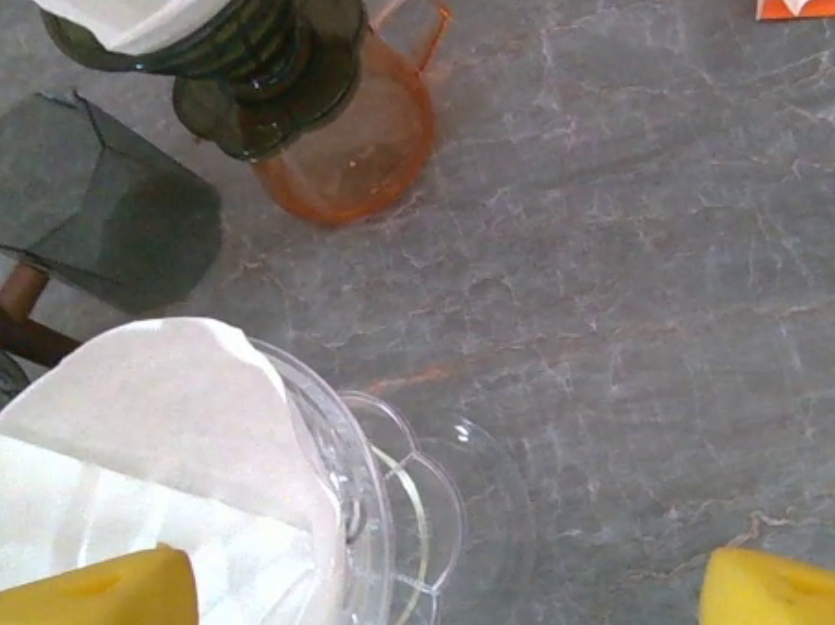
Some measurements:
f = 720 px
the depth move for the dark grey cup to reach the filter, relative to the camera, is closer
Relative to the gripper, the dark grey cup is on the left.
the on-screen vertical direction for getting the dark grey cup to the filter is down
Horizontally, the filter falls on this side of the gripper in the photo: left
